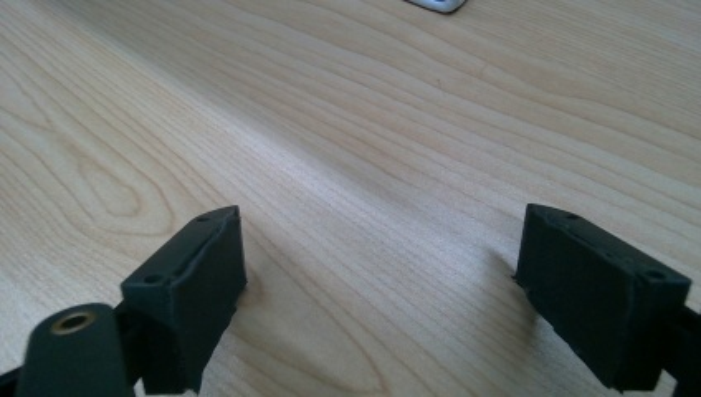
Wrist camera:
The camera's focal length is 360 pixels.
As the crow flies, pixel x=475, y=116 to the wooden table at pixel x=348, y=149 is 6.3 cm.
The wooden table at pixel x=348, y=149 has a depth from the camera of 16.0 cm.
Of pixel x=273, y=376 and pixel x=488, y=33, the shallower in depth is pixel x=273, y=376.
The z-distance from the camera to pixel x=387, y=275 is 13.1 cm.
